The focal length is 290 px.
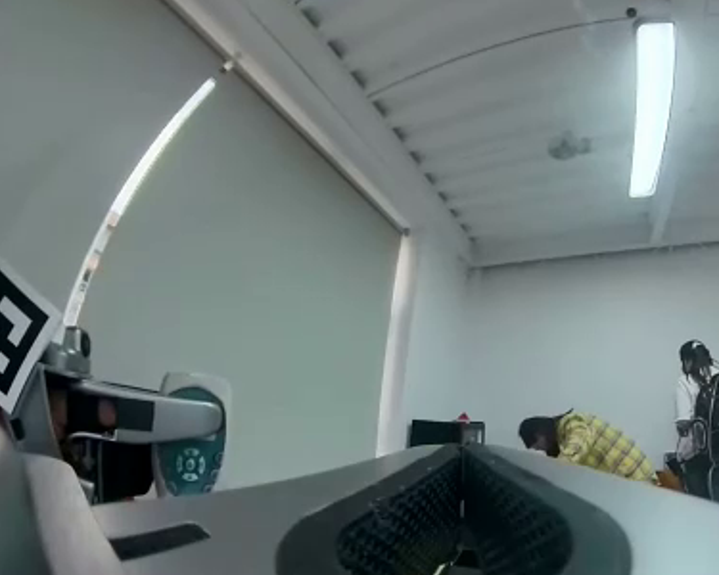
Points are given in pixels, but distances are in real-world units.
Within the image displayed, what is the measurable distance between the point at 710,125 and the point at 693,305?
1.666 m

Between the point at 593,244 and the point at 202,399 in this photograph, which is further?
the point at 593,244

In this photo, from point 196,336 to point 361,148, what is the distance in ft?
4.936

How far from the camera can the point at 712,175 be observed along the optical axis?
1140 millimetres

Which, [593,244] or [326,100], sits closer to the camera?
[326,100]

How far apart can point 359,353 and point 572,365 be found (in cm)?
198.9

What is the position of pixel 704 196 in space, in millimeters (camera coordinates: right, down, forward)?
(2925, -912, 1321)

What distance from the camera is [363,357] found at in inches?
81.01

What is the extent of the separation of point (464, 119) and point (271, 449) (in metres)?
2.378

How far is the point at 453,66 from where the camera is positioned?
1502 mm

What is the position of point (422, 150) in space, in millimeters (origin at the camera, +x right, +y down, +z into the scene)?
(452, -1106, 2189)

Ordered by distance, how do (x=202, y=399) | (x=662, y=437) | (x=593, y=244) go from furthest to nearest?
(x=593, y=244) > (x=662, y=437) > (x=202, y=399)

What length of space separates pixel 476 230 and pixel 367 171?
4.807 feet

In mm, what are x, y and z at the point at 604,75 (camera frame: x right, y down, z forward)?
(1343, -1353, 1109)

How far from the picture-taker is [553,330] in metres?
2.414

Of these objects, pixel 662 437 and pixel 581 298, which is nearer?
pixel 662 437

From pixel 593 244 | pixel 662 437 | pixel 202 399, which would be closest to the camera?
pixel 202 399

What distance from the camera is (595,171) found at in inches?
67.98

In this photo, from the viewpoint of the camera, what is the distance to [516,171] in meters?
2.052

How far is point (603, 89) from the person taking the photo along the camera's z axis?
3.880ft

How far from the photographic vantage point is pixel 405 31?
1410mm

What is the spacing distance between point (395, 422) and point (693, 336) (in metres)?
2.765

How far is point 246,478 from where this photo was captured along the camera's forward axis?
132.9 cm
